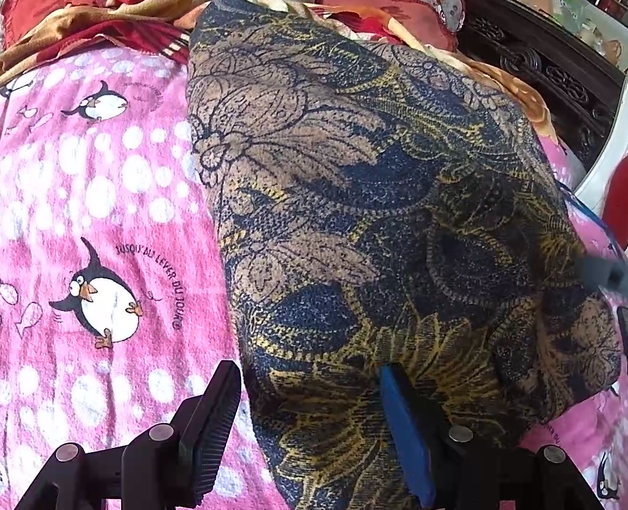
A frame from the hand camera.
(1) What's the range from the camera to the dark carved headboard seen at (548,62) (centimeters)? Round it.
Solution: The dark carved headboard seen at (548,62) sits about 75 cm away.
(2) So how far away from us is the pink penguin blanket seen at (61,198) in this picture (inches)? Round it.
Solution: Its depth is about 6 in.
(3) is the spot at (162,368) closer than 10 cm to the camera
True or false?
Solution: false
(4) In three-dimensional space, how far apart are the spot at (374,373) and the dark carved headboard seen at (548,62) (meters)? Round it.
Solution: Estimated: 1.19 m.
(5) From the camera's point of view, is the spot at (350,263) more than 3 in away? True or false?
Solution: true
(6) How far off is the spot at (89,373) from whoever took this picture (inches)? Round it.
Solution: About 5 in.
